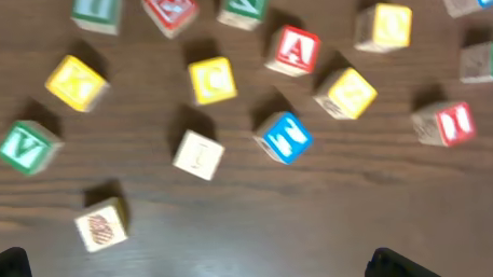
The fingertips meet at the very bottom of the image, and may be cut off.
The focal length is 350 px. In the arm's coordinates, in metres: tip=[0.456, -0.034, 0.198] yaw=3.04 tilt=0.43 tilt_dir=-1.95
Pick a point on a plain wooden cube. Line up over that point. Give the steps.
Plain wooden cube: at (100, 225)
Where the gripper would land: (164, 176)
Error right in the picture ~ -0.049 m
Error up in the picture ~ -0.033 m
Picture right, in the arm's axes = (cos(yaw), sin(yaw)) = (cos(3.04), sin(3.04)) = (-0.995, 0.101)
Picture up, in the arm's axes = (-sin(yaw), cos(yaw)) = (-0.101, -0.995)
Move = error right * picture right + error up * picture up = -0.049 * (-0.995, 0.101) + (-0.033) * (-0.101, -0.995) = (0.052, 0.028) m
Goal = tip + move = (0.456, -0.034) + (0.052, 0.028) = (0.508, -0.006) m
Distance to move = sqrt(0.052**2 + 0.028**2) = 0.059 m
Already lined up (within 0.02 m)? 0.059 >= 0.02, so no
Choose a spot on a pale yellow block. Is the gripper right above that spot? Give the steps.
Pale yellow block: at (352, 93)
Where the gripper would land: (164, 176)
Error right in the picture ~ 0.147 m
Error up in the picture ~ 0.069 m
Picture right, in the arm's axes = (cos(yaw), sin(yaw)) = (cos(3.04), sin(3.04)) = (-0.995, 0.101)
Picture up, in the arm's axes = (-sin(yaw), cos(yaw)) = (-0.101, -0.995)
Move = error right * picture right + error up * picture up = 0.147 * (-0.995, 0.101) + 0.069 * (-0.101, -0.995) = (-0.153, -0.054) m
Goal = tip + move = (0.456, -0.034) + (-0.153, -0.054) = (0.303, -0.088) m
Distance to move = sqrt((-0.153)**2 + (-0.054)**2) = 0.162 m
Lined up (within 0.02 m)? 0.162 >= 0.02, so no
